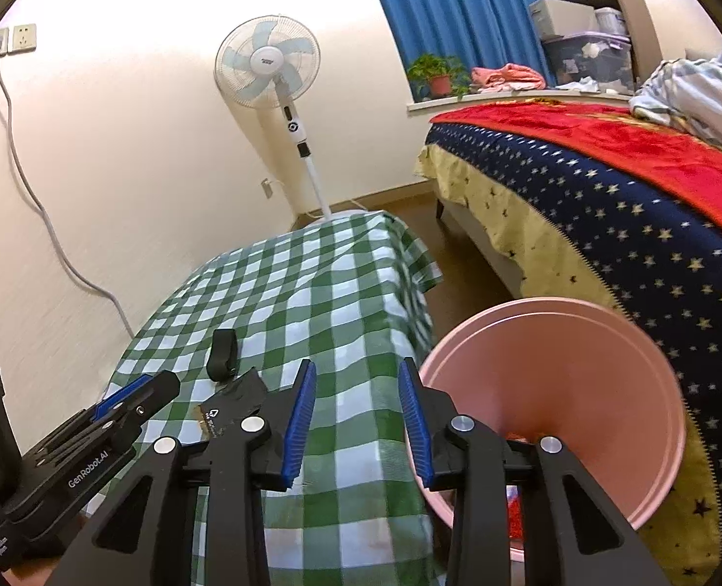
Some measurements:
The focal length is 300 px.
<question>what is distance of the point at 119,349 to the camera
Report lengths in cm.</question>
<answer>Its depth is about 40.3 centimetres.</answer>
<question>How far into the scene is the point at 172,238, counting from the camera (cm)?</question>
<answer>61.7 centimetres from the camera.</answer>
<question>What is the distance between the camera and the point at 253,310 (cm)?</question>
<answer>About 40.8 centimetres from the camera.</answer>
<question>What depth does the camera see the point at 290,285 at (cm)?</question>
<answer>Estimated at 43.8 centimetres.</answer>
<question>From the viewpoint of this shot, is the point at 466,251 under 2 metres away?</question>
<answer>yes</answer>
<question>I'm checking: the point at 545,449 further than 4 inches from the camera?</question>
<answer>no</answer>
